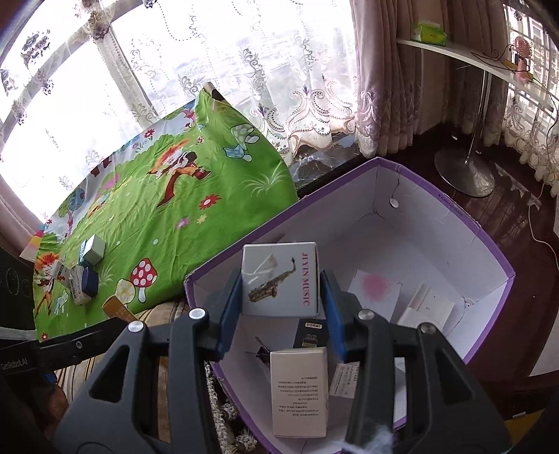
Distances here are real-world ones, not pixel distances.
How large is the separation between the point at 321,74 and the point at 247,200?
0.760 metres

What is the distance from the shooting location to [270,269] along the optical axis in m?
0.110

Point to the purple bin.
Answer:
(489, 244)

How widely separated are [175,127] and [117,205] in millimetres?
300

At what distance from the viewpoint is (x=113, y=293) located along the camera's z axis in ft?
0.822

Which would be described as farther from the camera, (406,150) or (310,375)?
(406,150)

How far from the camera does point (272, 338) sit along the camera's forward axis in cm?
26.0

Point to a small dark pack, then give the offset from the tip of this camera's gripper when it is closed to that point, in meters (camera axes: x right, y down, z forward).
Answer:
[311,335], offset (0.032, 0.102, 0.093)

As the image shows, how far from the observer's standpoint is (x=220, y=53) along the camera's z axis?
1.831 feet

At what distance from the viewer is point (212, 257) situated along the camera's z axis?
233mm

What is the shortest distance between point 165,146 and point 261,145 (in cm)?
37.7

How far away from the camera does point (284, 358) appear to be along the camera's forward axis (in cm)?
16.7

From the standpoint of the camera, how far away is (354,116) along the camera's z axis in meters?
1.013

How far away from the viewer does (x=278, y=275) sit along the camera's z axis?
10.7cm

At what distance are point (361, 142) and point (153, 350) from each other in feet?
3.810

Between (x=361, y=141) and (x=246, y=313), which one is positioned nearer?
(x=246, y=313)

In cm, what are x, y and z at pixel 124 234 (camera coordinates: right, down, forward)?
(-30.5, 3.4, 33.2)

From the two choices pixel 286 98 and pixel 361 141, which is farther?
pixel 361 141

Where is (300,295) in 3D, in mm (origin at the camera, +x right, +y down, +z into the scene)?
(9, 39, 101)

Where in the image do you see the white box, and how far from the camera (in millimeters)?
[280, 279], 106 millimeters
